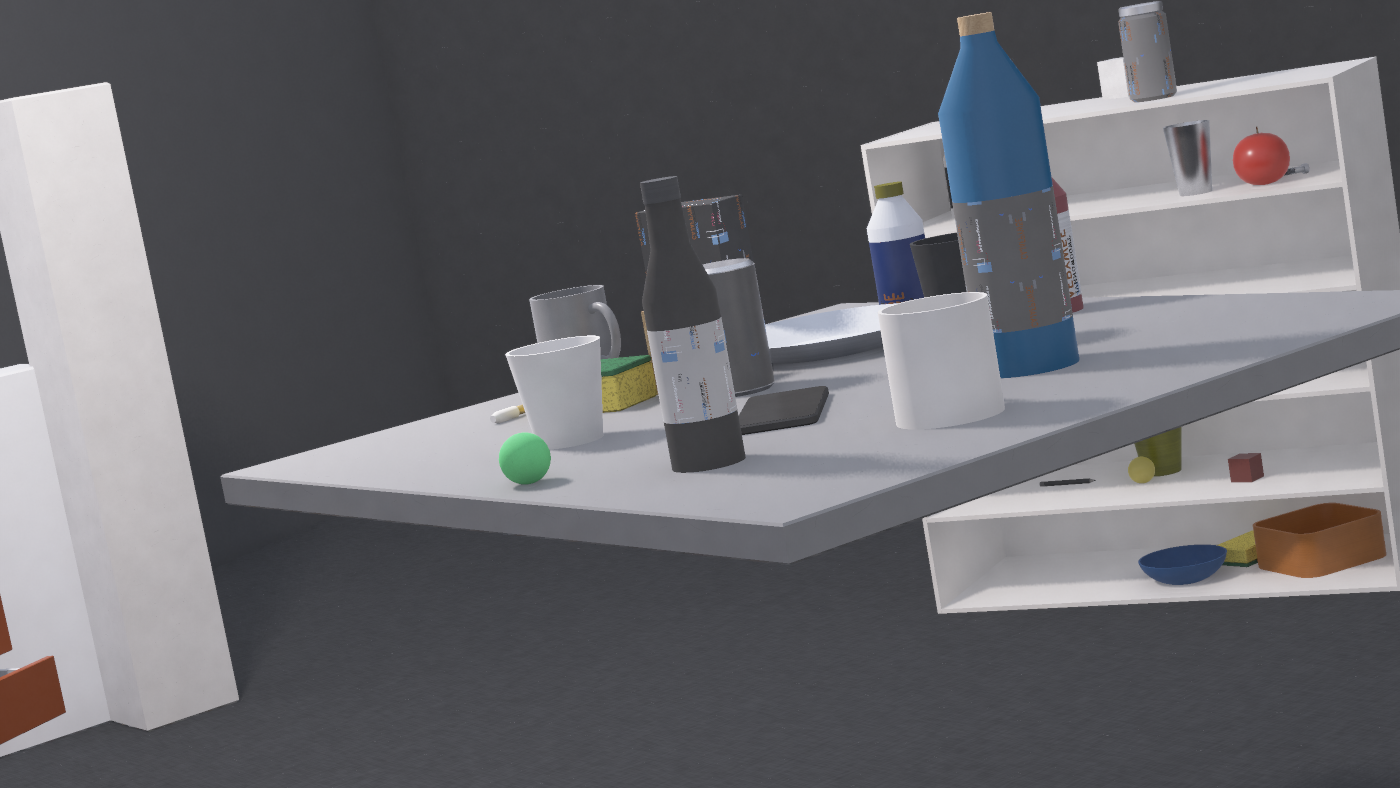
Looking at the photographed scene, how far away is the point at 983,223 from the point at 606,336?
0.562 meters

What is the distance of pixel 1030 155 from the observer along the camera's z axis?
2.122 meters

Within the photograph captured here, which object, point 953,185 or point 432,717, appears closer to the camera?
point 953,185

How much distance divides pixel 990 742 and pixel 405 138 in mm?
3375

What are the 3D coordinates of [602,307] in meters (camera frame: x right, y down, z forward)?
(-0.099, -0.088, 2.534)

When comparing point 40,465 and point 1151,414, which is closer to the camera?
point 1151,414

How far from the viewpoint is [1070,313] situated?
2161mm

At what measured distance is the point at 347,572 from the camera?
5.187 m

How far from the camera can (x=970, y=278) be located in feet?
7.075

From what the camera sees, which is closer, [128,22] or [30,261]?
[30,261]

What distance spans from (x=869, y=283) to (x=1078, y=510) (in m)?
1.999

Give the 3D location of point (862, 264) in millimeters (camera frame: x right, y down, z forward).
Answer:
(379, -302, 5798)

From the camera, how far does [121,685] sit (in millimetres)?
4181

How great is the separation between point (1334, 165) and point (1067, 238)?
150.2cm

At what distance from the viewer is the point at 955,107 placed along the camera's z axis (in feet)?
6.969

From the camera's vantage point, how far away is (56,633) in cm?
419.4

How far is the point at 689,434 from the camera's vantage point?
1962 mm

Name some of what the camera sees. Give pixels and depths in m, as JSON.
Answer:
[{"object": "phone", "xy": [783, 410], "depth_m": 2.137}, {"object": "cup", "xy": [561, 389], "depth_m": 2.180}]
